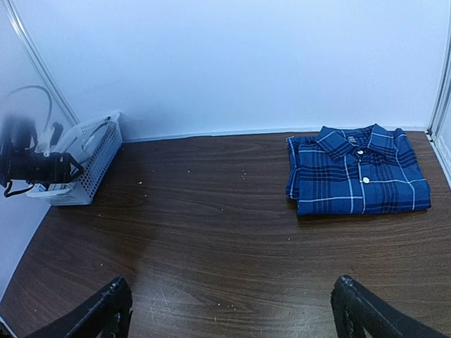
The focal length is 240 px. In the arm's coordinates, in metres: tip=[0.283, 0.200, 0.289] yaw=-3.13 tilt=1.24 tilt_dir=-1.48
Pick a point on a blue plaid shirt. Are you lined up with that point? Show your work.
Blue plaid shirt: pixel (359, 172)
Going straight down, the gripper lands: below the image
Offset right in the image ≈ 0.185 m
Offset up in the image ≈ 0.254 m
Image right, in the arm's axes = (cos(yaw), sin(yaw)) = (cos(-3.13), sin(-3.13)) = (-1.000, -0.012)
Image up, in the arm's axes = (-sin(yaw), cos(yaw)) = (0.012, -1.000)
Move = offset right * image right + offset up * image up = 0.185 * (-1.000, -0.012) + 0.254 * (0.012, -1.000) = (-0.182, -0.256) m
Goal = tip + move = (0.283, 0.200) + (-0.182, -0.256) = (0.101, -0.056) m
Length of the move = sqrt((-0.182)^2 + (-0.256)^2) = 0.314 m
Lined up (within 0.02 m)? 0.314 >= 0.02, so no
